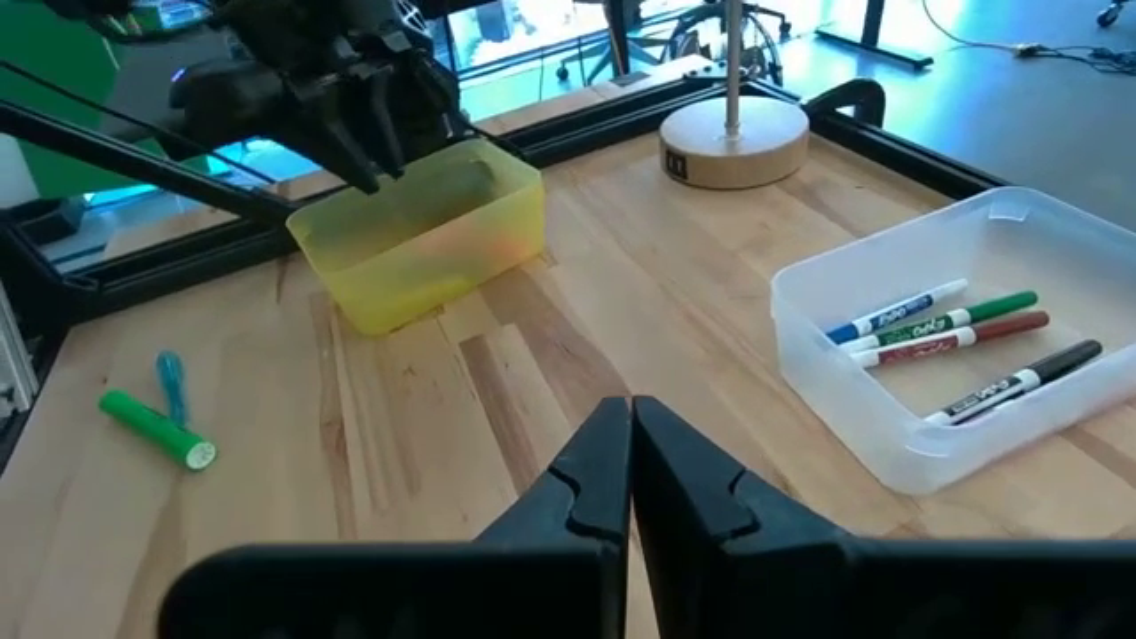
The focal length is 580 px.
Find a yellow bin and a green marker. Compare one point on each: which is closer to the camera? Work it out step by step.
Yellow bin: at (448, 249), depth ~ 43.1 cm
Green marker: at (977, 313), depth ~ 34.7 cm
Compare the depths: 34.7 < 43.1
Closer: green marker
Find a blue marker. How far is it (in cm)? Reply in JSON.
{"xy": [920, 302], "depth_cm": 36.1}
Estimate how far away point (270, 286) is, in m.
0.520
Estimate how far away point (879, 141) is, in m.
0.519
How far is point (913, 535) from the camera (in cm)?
26.8
